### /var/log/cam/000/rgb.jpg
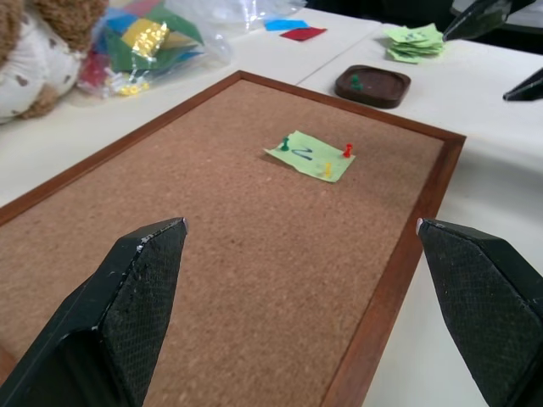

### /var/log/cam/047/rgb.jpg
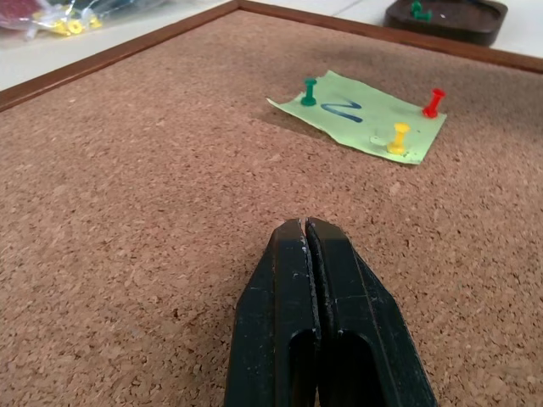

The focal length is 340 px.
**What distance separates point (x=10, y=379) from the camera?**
Roughly 8.4cm from the viewpoint.

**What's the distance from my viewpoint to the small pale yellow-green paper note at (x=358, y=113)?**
Close to 16.5cm.

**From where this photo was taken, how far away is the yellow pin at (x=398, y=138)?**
It's about 14.7cm away.

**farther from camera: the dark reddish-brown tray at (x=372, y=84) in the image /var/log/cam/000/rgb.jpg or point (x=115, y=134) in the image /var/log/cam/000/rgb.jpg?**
The dark reddish-brown tray at (x=372, y=84) in the image /var/log/cam/000/rgb.jpg, it's more distant.

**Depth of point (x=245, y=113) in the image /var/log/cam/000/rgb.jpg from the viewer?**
The camera is 38.1cm from point (x=245, y=113) in the image /var/log/cam/000/rgb.jpg.

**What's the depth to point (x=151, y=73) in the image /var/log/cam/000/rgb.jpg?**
That's 43.2cm.

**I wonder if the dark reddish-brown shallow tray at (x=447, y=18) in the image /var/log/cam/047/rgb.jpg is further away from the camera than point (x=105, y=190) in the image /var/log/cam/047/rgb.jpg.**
yes

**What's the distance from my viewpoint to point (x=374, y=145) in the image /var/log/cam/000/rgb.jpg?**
Around 33.7cm.

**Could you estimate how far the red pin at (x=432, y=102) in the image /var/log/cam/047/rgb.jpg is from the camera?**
The red pin at (x=432, y=102) in the image /var/log/cam/047/rgb.jpg sits about 16.1cm away.

